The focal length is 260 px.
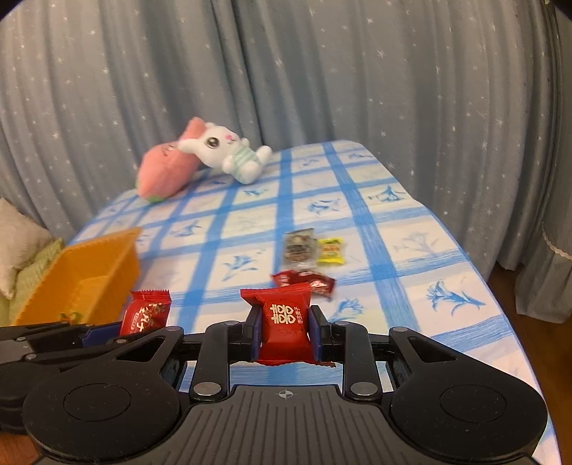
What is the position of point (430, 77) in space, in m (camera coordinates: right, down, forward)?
(0.488, -0.575, 0.665)

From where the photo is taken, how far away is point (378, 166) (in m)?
0.53

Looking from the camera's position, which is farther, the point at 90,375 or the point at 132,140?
the point at 132,140

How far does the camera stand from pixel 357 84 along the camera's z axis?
68.7cm

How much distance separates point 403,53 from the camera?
58.0cm

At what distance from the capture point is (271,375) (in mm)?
219

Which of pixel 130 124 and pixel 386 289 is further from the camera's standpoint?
pixel 130 124

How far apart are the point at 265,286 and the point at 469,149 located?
37.72 inches

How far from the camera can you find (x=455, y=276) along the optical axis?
0.844 ft

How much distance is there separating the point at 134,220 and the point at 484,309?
68.2cm

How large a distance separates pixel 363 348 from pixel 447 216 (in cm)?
114.8

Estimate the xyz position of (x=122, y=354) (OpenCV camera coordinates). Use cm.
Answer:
(-4.9, 3.2, 6.6)

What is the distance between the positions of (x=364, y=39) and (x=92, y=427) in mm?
898

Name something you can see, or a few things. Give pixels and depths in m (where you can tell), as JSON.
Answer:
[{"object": "cushion", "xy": [18, 247]}, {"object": "red candy packet", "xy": [284, 318], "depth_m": 0.132}]

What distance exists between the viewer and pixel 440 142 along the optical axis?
2.699 ft

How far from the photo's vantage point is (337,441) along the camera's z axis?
4.0cm

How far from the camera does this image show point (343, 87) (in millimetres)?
697

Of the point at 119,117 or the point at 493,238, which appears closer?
the point at 119,117
